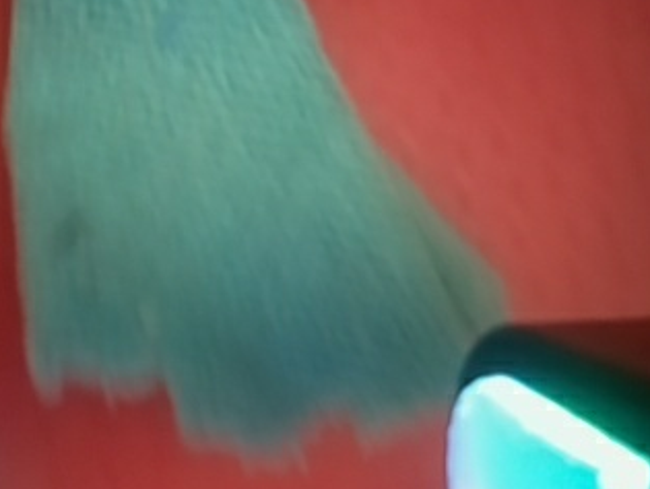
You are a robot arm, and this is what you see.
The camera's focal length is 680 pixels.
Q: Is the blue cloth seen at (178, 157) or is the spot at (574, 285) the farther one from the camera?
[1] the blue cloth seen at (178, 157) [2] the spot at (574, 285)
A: 2
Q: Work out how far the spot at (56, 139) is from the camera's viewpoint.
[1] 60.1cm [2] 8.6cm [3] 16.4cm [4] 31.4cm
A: 2
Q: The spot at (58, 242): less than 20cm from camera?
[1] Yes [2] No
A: 1
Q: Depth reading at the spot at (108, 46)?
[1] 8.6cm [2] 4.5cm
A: 1
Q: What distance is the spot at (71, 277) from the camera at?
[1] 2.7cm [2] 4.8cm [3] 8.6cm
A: 3
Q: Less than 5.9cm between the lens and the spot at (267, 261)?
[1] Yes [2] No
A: 2
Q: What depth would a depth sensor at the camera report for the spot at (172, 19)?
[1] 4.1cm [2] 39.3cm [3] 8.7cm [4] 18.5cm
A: 3
